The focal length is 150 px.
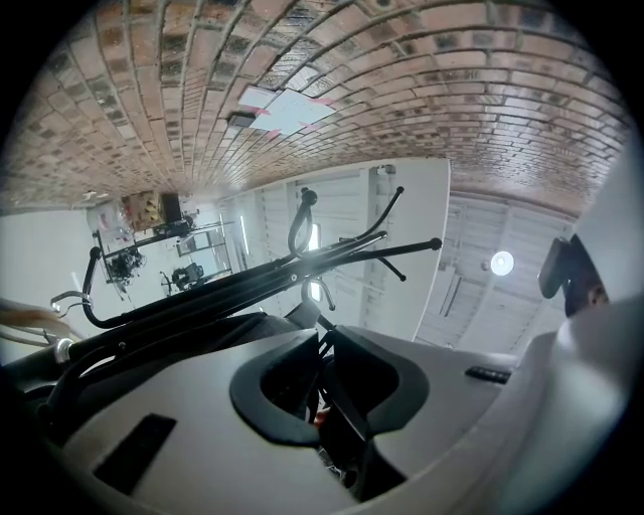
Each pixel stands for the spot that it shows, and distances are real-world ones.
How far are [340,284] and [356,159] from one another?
1847mm

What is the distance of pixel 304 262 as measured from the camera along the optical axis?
0.256 meters

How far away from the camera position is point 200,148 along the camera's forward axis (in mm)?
563

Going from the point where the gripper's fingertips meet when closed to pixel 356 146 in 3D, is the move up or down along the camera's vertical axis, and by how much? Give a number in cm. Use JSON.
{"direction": "up", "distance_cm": 72.5}

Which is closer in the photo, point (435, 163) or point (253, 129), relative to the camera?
point (253, 129)

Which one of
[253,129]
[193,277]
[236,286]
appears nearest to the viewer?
[236,286]

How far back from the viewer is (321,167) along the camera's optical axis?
143.8 centimetres

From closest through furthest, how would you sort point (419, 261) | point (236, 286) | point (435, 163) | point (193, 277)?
1. point (236, 286)
2. point (435, 163)
3. point (419, 261)
4. point (193, 277)

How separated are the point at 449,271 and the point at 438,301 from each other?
869 millimetres

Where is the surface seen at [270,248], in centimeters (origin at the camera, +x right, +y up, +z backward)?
(-143.5, 14.6, -389.9)

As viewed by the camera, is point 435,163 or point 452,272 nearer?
point 435,163

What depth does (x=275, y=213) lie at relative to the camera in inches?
129.88

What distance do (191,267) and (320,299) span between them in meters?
3.325

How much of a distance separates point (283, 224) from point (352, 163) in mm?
2220

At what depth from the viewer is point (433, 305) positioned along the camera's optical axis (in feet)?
10.910

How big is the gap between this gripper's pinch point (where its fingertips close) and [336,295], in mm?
2584

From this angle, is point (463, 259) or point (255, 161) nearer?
point (255, 161)

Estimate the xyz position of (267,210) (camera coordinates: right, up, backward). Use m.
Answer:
(-1.402, 1.074, -3.525)

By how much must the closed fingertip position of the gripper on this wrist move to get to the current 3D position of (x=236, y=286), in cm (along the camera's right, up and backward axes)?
(-12.4, 1.1, -7.3)

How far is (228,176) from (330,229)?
1.544 m

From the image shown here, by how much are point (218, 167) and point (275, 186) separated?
7.192 feet

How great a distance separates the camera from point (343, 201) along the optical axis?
202.1 cm

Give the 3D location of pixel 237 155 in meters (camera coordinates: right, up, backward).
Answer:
(-0.560, 0.643, -0.805)

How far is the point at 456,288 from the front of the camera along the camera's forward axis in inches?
112.00

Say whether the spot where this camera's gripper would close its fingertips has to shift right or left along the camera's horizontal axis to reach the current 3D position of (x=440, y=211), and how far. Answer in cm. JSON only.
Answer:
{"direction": "right", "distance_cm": 87.3}

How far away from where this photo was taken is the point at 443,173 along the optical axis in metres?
0.864

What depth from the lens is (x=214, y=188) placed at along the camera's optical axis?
200.9 cm
